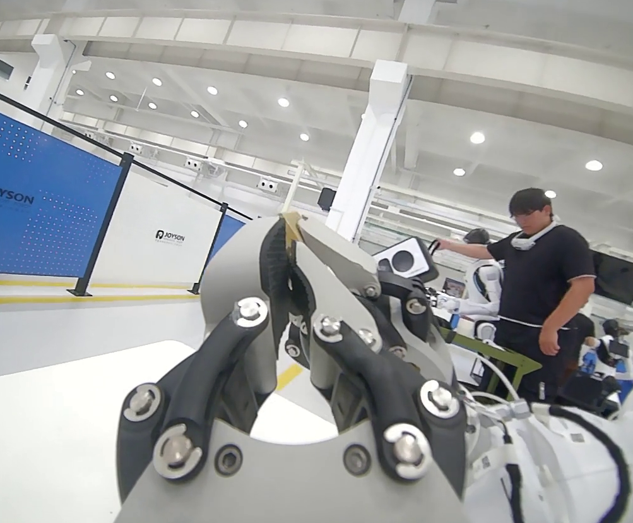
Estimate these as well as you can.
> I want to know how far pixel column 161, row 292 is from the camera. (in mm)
3022 millimeters
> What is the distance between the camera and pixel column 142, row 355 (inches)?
22.8 inches
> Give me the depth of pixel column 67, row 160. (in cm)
183.6 centimeters
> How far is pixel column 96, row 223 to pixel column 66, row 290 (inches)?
21.5 inches
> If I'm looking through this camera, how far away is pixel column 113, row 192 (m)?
2.220 meters
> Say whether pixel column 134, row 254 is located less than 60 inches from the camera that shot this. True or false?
False
